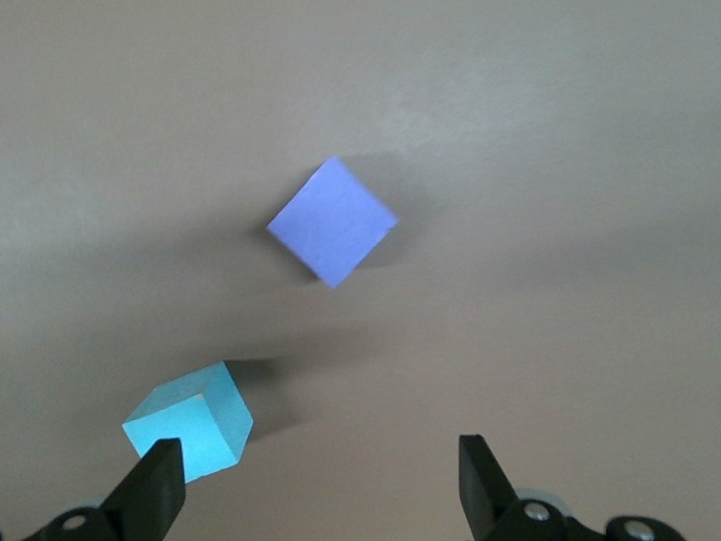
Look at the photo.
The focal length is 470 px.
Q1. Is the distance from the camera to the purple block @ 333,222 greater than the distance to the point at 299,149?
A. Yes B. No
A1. B. No

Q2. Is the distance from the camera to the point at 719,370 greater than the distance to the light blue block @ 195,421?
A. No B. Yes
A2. B. Yes

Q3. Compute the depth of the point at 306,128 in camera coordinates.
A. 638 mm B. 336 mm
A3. B. 336 mm

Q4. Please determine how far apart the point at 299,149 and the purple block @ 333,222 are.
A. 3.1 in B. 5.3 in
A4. A. 3.1 in

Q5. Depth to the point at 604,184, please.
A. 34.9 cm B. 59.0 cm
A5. A. 34.9 cm

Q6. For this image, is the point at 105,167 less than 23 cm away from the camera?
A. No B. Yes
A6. A. No

